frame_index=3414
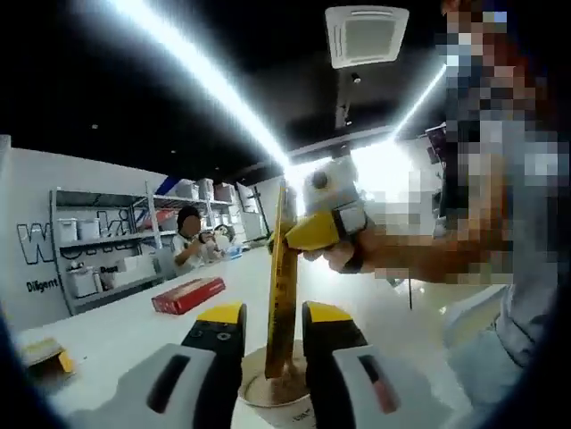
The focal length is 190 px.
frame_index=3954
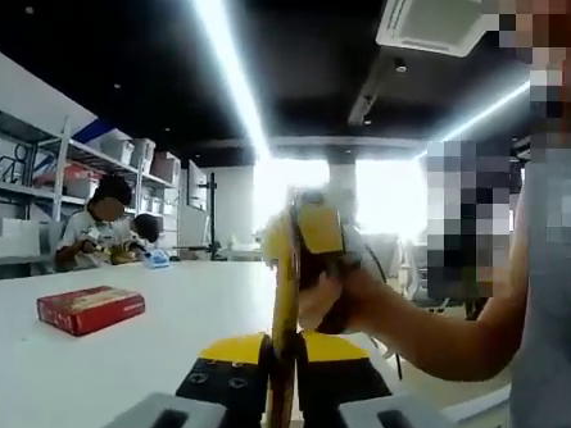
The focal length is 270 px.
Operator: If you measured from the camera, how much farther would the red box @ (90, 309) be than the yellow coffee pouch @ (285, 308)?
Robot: 0.29 m
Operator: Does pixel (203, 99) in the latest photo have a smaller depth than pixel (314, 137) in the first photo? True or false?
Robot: true
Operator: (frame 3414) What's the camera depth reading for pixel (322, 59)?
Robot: 1.70 m
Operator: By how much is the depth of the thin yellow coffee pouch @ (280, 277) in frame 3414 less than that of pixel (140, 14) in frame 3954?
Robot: 1.43 m
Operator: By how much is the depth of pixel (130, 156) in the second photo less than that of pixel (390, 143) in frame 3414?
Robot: 1.05 m
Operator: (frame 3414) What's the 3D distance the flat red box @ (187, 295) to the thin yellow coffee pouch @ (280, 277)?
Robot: 0.50 m
